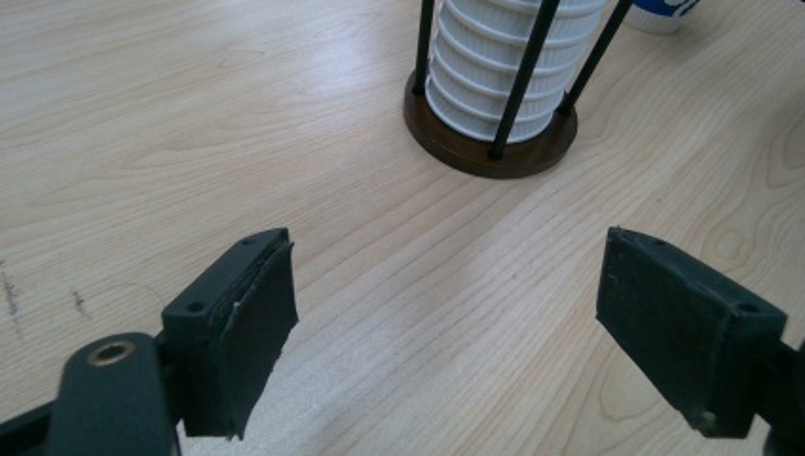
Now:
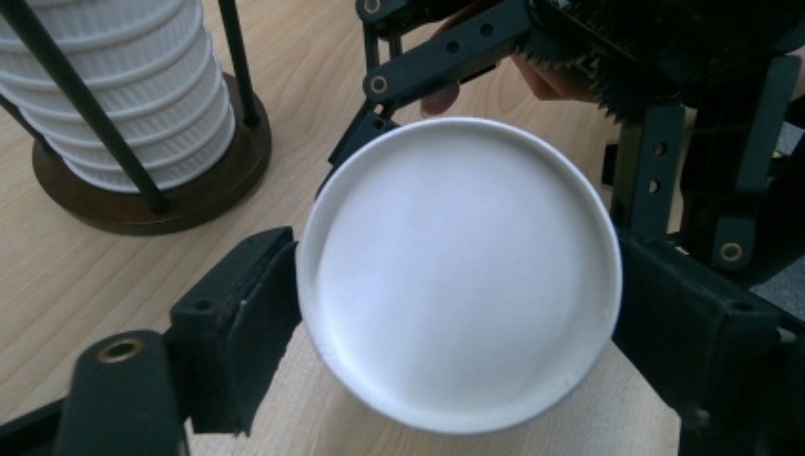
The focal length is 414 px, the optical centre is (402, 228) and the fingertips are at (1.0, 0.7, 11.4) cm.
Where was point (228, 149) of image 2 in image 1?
[546, 128]
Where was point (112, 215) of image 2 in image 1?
[457, 148]
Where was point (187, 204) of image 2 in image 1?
[512, 159]
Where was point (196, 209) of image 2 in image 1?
[519, 165]
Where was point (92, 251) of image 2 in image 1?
[431, 173]
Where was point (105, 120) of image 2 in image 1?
[528, 69]
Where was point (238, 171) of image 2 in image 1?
[551, 147]
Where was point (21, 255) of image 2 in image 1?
[385, 160]
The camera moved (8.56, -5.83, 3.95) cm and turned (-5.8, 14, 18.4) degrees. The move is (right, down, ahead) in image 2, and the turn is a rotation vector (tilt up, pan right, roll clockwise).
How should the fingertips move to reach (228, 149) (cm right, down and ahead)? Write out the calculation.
Same point in image 1: (546, 128)
Lens distortion: small
Corrected for the turn = (546, 128) rotated by (5.8, -14, -18.4) degrees = (400, 64)
Parallax in x = 400 - 228 = 172 px
Pixels from centre = 400 - 402 = -2 px
Depth = (focal length * move right - pixels from centre * move ahead) / parallax = (414 * 8.56 - (-2) * 3.95) / 172 = (3543.84 - (-7.9)) / 172 = 3551.74 / 172 = 20.6 cm
Right of the camera = (x - centre x) * depth / focal length = (228 - 402) * 20.6 / 414 = -8.7 cm
Down from the camera = (y - centre y) * depth / focal length = (149 - 228) * 20.6 / 414 = -3.9 cm
Offset = (right, down, depth) - fingertips = (-8.7, -3.9, 20.6) - (1.0, 0.7, 11.4) = (-9.7, -4.6, 9.2) cm
Between the fingers? no
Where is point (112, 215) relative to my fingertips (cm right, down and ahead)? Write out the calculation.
Same point in image 1: (457, 148)
Lens distortion: small
Corrected for the turn = (457, 148) rotated by (5.8, -14, -18.4) degrees = (321, 106)
Parallax in x = 321 - 112 = 209 px
Pixels from centre = 321 - 402 = -81 px
Depth = (focal length * move right - pixels from centre * move ahead) / parallax = (414 * 8.56 - (-81) * 3.95) / 209 = (3543.84 - (-319.95)) / 209 = 3863.79 / 209 = 18.5 cm
Right of the camera = (x - centre x) * depth / focal length = (112 - 402) * 18.5 / 414 = -13.0 cm
Down from the camera = (y - centre y) * depth / focal length = (215 - 228) * 18.5 / 414 = -0.6 cm
Offset = (right, down, depth) - fingertips = (-13.0, -0.6, 18.5) - (1.0, 0.7, 11.4) = (-14.0, -1.3, 7.1) cm
Between the fingers? no
